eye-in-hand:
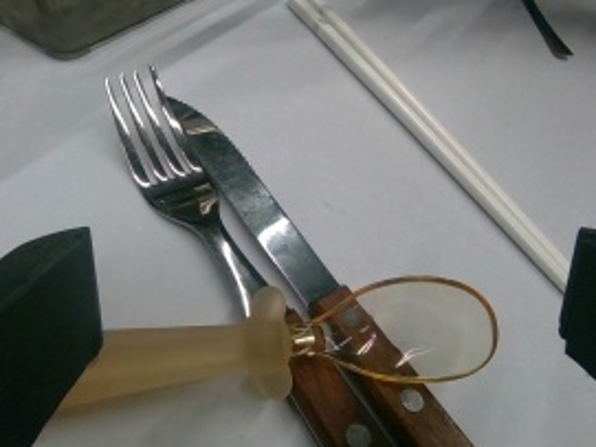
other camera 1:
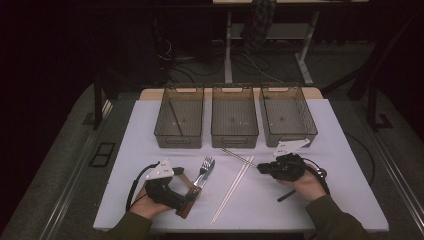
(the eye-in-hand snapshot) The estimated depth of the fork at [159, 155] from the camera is 0.168 m.
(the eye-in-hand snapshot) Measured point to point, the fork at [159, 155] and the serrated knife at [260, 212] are 0.043 m apart.
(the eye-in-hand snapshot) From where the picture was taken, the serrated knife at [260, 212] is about 0.159 m away.
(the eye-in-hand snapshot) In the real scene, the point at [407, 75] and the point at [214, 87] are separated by 0.098 m, point to point.
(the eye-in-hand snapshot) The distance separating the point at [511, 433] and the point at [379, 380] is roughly 0.042 m.
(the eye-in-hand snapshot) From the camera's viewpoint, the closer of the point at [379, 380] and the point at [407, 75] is the point at [379, 380].
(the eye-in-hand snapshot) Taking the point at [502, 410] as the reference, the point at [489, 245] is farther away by 0.040 m.
